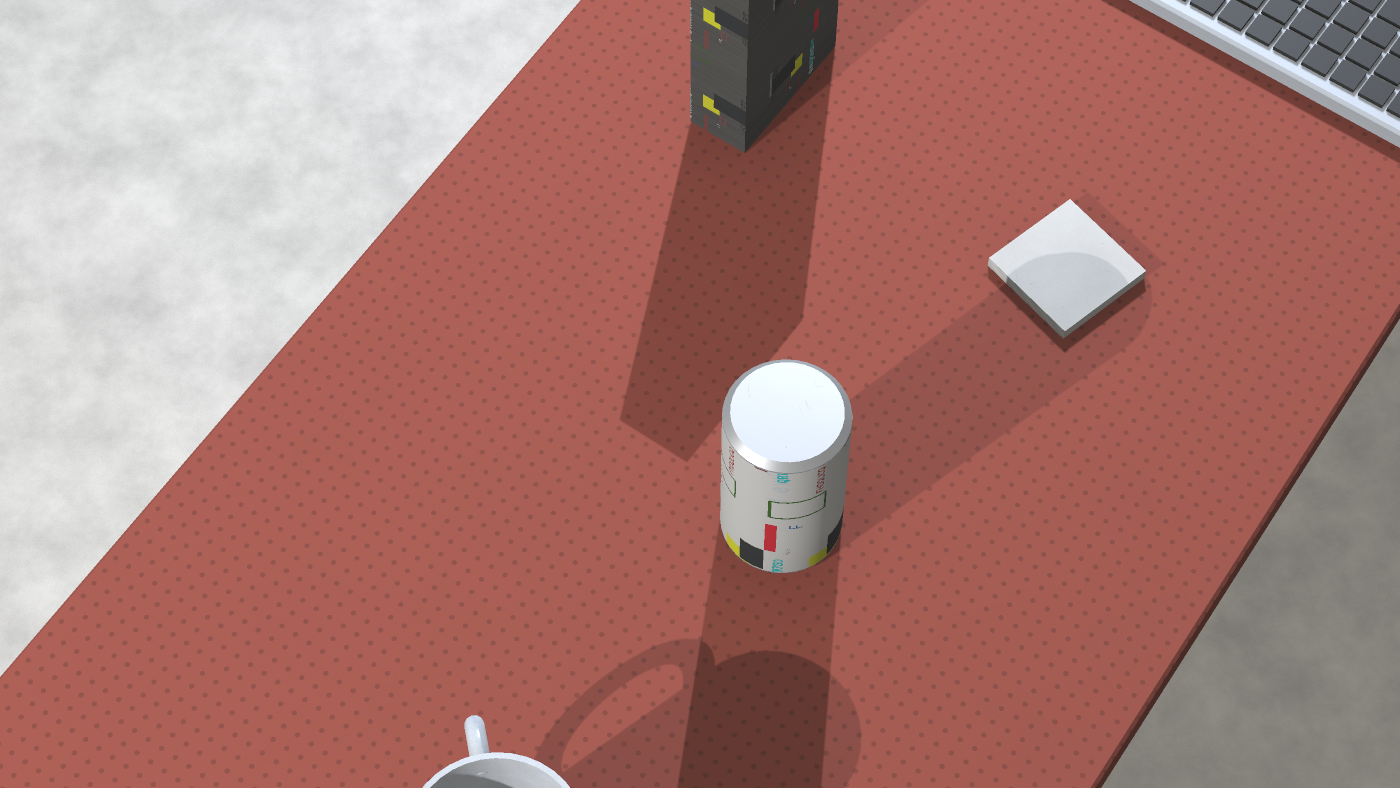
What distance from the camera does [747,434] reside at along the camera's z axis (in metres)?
1.438

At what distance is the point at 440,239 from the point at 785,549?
0.291 meters

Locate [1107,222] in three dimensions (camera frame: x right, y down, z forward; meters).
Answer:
(0.235, -0.099, 1.647)

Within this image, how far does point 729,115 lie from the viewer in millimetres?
1647

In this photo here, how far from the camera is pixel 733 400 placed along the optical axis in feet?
4.749

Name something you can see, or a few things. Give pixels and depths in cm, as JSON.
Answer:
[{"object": "tile", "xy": [1066, 268], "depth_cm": 162.1}]

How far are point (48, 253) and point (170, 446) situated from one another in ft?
0.726

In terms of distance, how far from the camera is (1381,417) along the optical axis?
2342 mm

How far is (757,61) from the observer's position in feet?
5.266

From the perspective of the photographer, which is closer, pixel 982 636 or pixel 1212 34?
pixel 982 636

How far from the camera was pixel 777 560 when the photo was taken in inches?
59.75

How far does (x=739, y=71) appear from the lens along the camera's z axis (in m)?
1.604

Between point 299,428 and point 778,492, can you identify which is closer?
point 778,492

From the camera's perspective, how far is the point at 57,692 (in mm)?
1500

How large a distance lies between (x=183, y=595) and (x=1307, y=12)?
0.740m

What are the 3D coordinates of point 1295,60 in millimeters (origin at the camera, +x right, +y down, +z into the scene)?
(351, -197, 1685)

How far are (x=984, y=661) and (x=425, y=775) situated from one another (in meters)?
0.299
